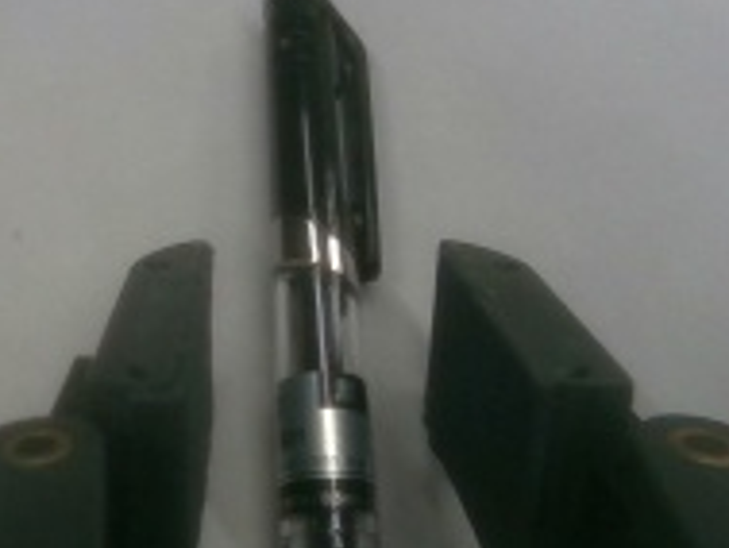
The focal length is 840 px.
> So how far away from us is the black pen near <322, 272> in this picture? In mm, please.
96 mm.
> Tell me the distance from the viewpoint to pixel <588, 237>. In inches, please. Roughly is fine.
5 in.
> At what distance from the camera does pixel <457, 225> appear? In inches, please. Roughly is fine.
5 in.
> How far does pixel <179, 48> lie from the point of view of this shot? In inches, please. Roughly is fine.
5 in.
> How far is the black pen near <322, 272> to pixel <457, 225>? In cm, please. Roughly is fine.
4 cm.
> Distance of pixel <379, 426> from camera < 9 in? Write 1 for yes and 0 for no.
1
